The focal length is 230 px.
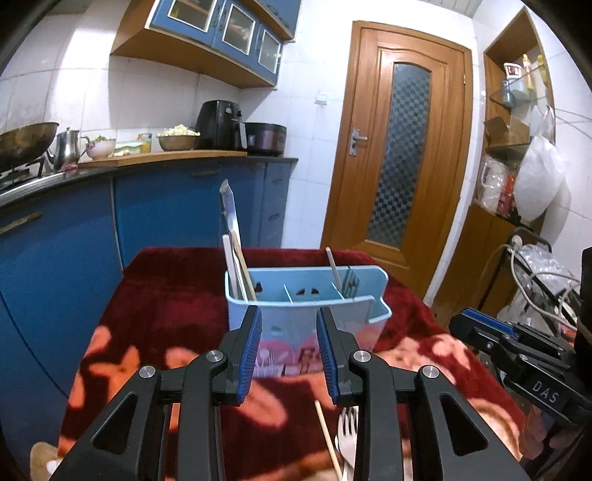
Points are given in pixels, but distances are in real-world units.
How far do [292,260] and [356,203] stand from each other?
1086mm

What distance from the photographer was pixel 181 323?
283mm

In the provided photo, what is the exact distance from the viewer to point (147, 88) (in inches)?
28.97

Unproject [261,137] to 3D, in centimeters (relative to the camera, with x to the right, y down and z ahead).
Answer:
(-17.6, -69.3, 123.0)

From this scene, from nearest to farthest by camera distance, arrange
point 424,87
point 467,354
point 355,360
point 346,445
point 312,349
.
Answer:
point 355,360 → point 346,445 → point 312,349 → point 467,354 → point 424,87

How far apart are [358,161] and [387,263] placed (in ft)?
2.349

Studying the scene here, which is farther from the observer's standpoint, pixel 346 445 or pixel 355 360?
pixel 346 445

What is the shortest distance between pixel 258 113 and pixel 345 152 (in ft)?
2.255

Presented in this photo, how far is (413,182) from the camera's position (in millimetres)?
1263

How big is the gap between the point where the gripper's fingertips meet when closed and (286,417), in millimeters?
140

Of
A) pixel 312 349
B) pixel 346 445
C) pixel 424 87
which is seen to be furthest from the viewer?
pixel 424 87

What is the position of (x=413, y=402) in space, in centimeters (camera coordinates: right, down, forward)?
(4.4, 5.4, 6.1)

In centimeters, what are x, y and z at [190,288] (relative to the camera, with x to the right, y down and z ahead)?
(-16.9, 5.8, 35.8)

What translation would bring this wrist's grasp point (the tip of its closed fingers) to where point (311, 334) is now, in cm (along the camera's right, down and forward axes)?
(2.0, 4.5, 8.6)

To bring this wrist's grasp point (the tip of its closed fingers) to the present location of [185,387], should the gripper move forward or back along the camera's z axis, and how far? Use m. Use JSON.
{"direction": "back", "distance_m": 0.071}

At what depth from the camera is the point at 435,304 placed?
4.222 ft

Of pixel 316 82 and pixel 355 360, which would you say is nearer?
pixel 355 360

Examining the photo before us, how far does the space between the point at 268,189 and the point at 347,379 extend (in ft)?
4.135

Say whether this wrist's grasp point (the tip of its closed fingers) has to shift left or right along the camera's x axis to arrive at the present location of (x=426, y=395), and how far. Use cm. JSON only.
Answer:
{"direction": "right", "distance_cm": 4.3}

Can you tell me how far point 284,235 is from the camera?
1706 mm

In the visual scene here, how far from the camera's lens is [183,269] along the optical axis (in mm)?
406

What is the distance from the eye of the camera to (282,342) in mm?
213

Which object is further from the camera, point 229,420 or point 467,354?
point 467,354

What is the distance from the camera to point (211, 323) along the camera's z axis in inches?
11.62

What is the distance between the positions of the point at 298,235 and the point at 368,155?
0.750 metres

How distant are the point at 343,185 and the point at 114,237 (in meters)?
1.314

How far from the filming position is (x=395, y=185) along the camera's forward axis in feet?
4.309
